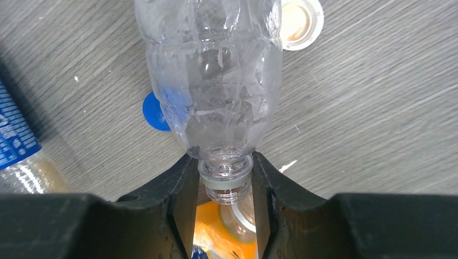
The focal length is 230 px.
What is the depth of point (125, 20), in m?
0.149
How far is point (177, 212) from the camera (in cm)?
7.9
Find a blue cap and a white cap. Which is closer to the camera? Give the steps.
Blue cap: at (153, 114), depth ≈ 15.9 cm
White cap: at (302, 14), depth ≈ 13.3 cm
Depths: 13.3 < 15.9
Closer: white cap
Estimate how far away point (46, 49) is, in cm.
15.9
